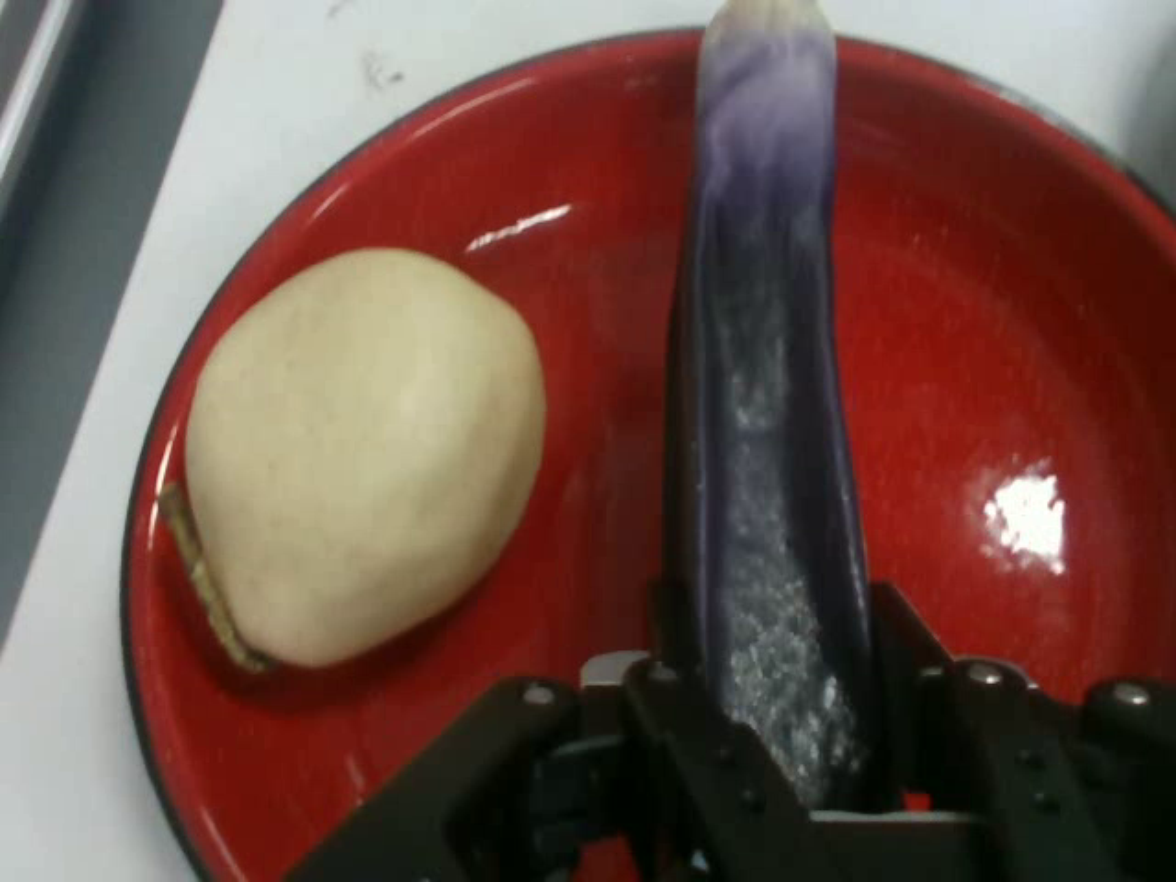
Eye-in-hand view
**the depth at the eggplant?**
Around 7.3 inches

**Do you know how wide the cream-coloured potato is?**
Around 3.3 inches

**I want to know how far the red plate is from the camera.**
Around 10.3 inches

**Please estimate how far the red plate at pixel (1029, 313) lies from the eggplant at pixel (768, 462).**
Around 4.4 inches

